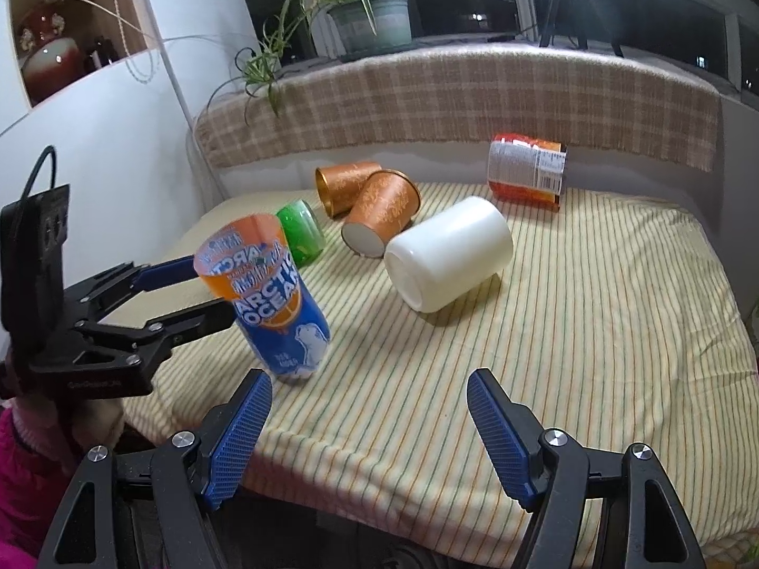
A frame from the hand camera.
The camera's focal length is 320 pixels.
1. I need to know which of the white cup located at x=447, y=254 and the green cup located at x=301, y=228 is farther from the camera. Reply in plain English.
Between the white cup located at x=447, y=254 and the green cup located at x=301, y=228, the more distant from the lens is the green cup.
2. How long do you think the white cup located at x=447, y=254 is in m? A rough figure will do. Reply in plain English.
Tip to tip, the white cup located at x=447, y=254 measures about 0.11 meters.
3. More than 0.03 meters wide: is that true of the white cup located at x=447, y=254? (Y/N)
Y
